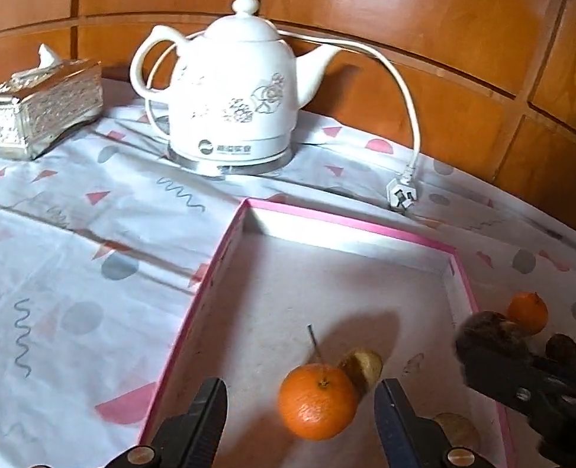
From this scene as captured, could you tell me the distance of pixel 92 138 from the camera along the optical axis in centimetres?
43.6

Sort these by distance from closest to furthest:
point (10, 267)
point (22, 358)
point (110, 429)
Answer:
point (110, 429) → point (22, 358) → point (10, 267)

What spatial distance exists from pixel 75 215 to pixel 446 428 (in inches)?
13.52

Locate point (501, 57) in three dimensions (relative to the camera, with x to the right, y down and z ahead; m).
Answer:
(0.277, -0.249, 0.386)

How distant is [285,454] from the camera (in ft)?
0.531

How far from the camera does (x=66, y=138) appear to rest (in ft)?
1.433

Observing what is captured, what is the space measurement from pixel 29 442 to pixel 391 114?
0.529m

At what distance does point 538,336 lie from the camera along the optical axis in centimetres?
27.7

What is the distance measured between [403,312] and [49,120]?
485mm

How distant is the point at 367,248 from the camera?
30.6 cm

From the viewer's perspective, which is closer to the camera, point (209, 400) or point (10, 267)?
point (209, 400)

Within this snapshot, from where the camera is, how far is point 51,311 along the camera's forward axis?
213 millimetres

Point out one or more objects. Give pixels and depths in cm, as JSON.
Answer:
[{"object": "silver tissue box", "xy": [42, 111], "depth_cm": 38.1}, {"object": "small tan fruit", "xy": [361, 365], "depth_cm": 19.2}, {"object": "stemmed orange tangerine", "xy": [317, 401], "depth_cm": 15.9}, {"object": "white ceramic electric kettle", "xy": [237, 99], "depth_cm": 35.2}]

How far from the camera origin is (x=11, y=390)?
157 mm

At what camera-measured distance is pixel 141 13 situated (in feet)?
1.654

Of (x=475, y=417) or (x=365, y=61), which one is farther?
(x=365, y=61)

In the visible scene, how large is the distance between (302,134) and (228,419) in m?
0.396

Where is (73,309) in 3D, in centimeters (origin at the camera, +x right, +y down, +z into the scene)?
(-15.1, 4.7, 21.8)
